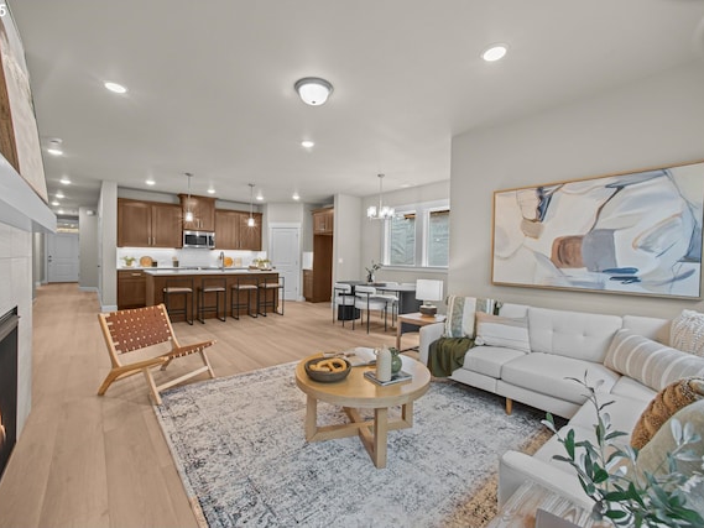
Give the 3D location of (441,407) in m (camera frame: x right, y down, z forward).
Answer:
(0.74, 1.19, 2.96)

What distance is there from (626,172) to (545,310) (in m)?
1.29

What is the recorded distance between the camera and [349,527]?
5.61 ft

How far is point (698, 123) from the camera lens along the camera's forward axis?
8.61 ft

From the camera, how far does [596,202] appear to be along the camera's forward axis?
304 cm

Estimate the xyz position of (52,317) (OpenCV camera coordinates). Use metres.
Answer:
(-5.45, 0.97, 6.33)

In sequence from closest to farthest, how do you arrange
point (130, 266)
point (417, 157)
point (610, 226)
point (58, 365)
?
point (610, 226), point (58, 365), point (417, 157), point (130, 266)

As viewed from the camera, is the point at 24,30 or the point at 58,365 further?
the point at 58,365

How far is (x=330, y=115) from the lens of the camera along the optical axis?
11.9 ft

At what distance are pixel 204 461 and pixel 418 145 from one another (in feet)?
13.1

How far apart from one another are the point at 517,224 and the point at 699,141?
1366mm

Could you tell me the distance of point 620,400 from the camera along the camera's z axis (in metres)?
2.15

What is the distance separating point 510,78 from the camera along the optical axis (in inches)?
113

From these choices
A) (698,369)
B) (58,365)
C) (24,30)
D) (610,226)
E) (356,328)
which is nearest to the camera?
(698,369)

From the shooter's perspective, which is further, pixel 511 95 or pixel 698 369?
pixel 511 95

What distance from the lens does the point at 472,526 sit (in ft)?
5.72

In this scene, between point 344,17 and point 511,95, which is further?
point 511,95

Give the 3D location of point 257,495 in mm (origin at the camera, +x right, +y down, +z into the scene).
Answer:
(-509, 1248, 1900)

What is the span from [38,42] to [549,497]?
13.0 ft

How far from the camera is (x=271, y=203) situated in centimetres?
923

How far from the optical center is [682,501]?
27.0 inches

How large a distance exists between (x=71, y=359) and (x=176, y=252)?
15.1 ft

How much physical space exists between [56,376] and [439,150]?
5.00m
